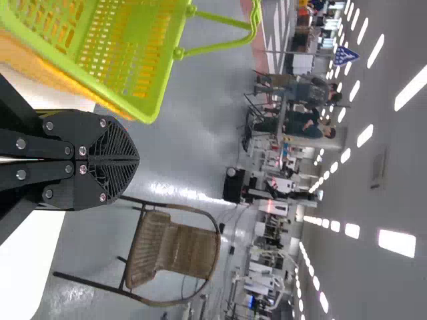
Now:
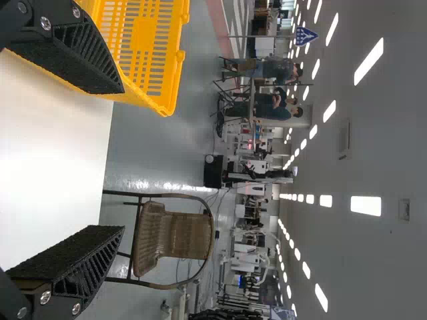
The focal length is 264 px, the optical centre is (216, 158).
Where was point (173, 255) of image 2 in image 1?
[173, 269]
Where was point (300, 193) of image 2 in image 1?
[326, 218]
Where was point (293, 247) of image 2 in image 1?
[312, 275]
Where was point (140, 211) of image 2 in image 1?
[142, 219]
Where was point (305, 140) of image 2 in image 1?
[336, 163]
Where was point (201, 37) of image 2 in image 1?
[236, 49]
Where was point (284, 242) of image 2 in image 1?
[303, 268]
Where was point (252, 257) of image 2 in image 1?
[266, 279]
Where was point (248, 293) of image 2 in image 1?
[258, 316]
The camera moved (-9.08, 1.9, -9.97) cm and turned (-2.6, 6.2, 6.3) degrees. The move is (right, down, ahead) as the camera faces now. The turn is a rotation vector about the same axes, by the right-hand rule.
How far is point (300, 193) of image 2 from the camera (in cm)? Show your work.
In image 1: (326, 218)
Lens distortion: small
Corrected for the turn = (326, 218) rotated by (2.6, -6.2, -6.3) degrees = (298, 193)
Parallax in x = 298 - 300 = -2 px, too small to triangulate
Depth ≈ 876.4 cm
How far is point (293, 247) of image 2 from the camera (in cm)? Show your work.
In image 1: (312, 275)
Lens distortion: small
Corrected for the turn = (312, 275) rotated by (2.6, -6.2, -6.3) degrees = (290, 248)
Parallax in x = 290 - 293 = -3 px, too small to triangulate
Depth ≈ 844.7 cm
